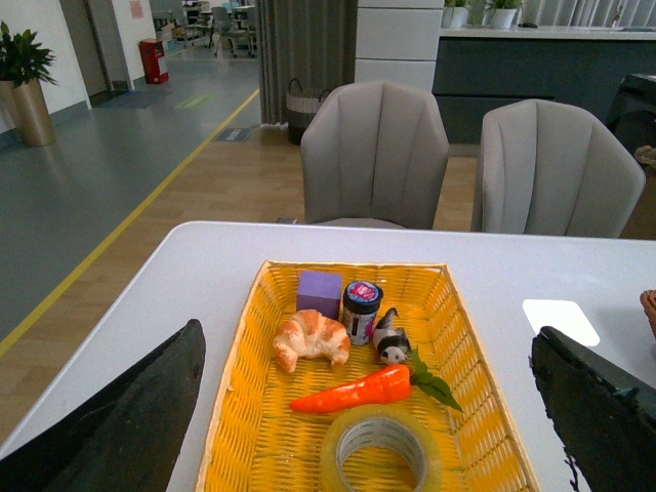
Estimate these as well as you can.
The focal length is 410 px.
Input: How far is the purple block at pixel (320,289) displaced sideways from the gripper fingers? In m, please. Format: JSON Count right as positive.
Output: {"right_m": -0.018}
Input: Move the end effector until it points at the yellow woven tray at pixel (262,446) — how far in each direction, sideways and vertical? In m, please. Format: JSON Count right and up as positive.
Output: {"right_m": -0.075, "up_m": -0.315}
Input: How far should I advance the hand so its fingertips are level with the carrot at pixel (391,384)? In m, please. Format: JSON
Output: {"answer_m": 0.241}
Input: Is the tape at pixel (379,425) to the gripper's left or to its right? Format: JSON
Output: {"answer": "right"}
